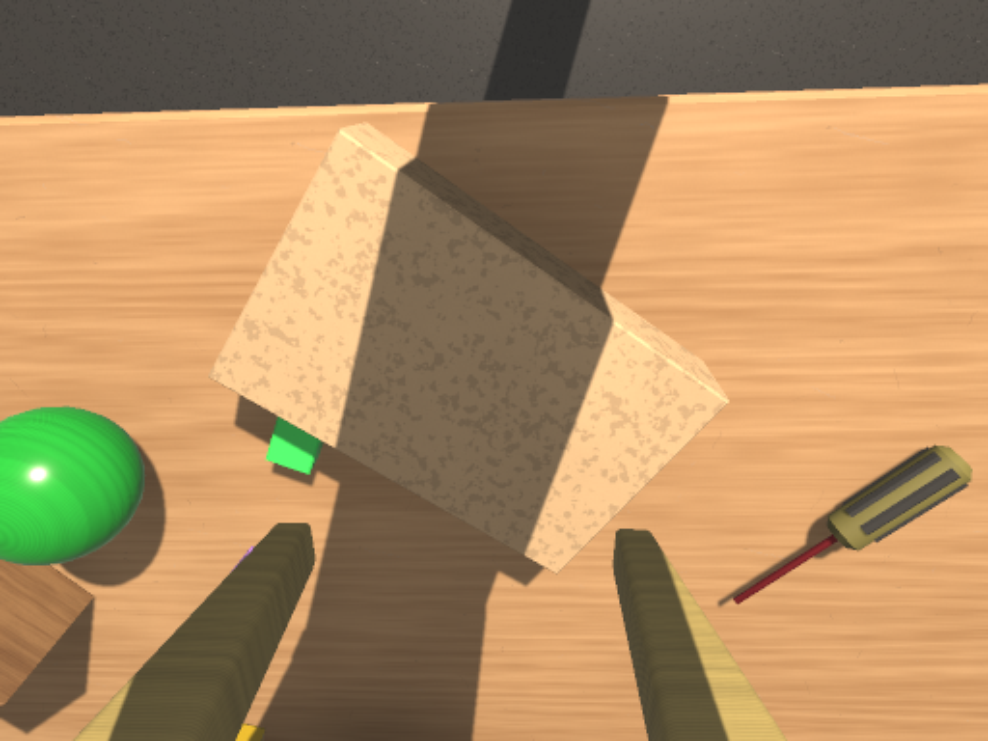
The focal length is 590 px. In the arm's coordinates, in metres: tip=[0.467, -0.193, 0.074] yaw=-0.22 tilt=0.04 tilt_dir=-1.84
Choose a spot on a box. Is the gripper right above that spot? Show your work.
Box: at (460, 356)
Going straight down, the gripper lands at: (484, 368)
Error right in the image ≈ -0.007 m
Error up in the image ≈ 0.005 m
Image right, in the arm's axes = (cos(yaw), sin(yaw)) = (cos(-0.22), sin(-0.22)) = (0.976, -0.218)
Image up, in the arm's axes = (-sin(yaw), cos(yaw)) = (0.218, 0.976)
Move = error right · image right + error up · image up = -0.007 · (0.976, -0.218) + 0.005 · (0.218, 0.976) = (-0.006, 0.006) m
Goal = tip + move = (0.467, -0.193) + (-0.006, 0.006) = (0.461, -0.187) m
Distance to move = √((-0.006)² + 0.006²) = 0.008 m
Lined up (within 0.02 m)? 0.008 < 0.02, so yes
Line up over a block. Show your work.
Block: at (294, 446)
Going straight down, the gripper lands at: (484, 368)
Error right in the image ≈ -0.073 m
Error up in the image ≈ -0.043 m
Image right, in the arm's axes = (cos(yaw), sin(yaw)) = (cos(-0.22), sin(-0.22)) = (0.976, -0.218)
Image up, in the arm's axes = (-sin(yaw), cos(yaw)) = (0.218, 0.976)
Move = error right · image right + error up · image up = -0.073 · (0.976, -0.218) + (-0.043) · (0.218, 0.976) = (-0.081, -0.026) m
Goal = tip + move = (0.467, -0.193) + (-0.081, -0.026) = (0.386, -0.219) m
Distance to move = √((-0.081)² + (-0.026)²) = 0.085 m
Lined up already (within 0.02 m)? 0.085 ≥ 0.02, so no
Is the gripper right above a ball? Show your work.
Ball: at (64, 485)
Going straight down, the gripper lands at: (484, 368)
Error right in the image ≈ -0.139 m
Error up in the image ≈ -0.038 m
Image right, in the arm's axes = (cos(yaw), sin(yaw)) = (cos(-0.22), sin(-0.22)) = (0.976, -0.218)
Image up, in the arm's axes = (-sin(yaw), cos(yaw)) = (0.218, 0.976)
Move = error right · image right + error up · image up = -0.139 · (0.976, -0.218) + (-0.038) · (0.218, 0.976) = (-0.144, -0.007) m
Goal = tip + move = (0.467, -0.193) + (-0.144, -0.007) = (0.323, -0.200) m
Distance to move = √((-0.144)² + (-0.007)²) = 0.144 m
Lined up (within 0.02 m)? 0.144 ≥ 0.02, so no
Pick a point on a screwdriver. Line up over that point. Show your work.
Screwdriver: at (886, 504)
Going straight down, the gripper lands at: (484, 368)
Error right in the image ≈ 0.150 m
Error up in the image ≈ -0.063 m
Image right, in the arm's axes = (cos(yaw), sin(yaw)) = (cos(-0.22), sin(-0.22)) = (0.976, -0.218)
Image up, in the arm's axes = (-sin(yaw), cos(yaw)) = (0.218, 0.976)
Move = error right · image right + error up · image up = 0.150 · (0.976, -0.218) + (-0.063) · (0.218, 0.976) = (0.133, -0.094) m
Goal = tip + move = (0.467, -0.193) + (0.133, -0.094) = (0.600, -0.287) m
Distance to move = √(0.133² + (-0.094)²) = 0.163 m
Lined up already (within 0.02 m)? 0.163 ≥ 0.02, so no
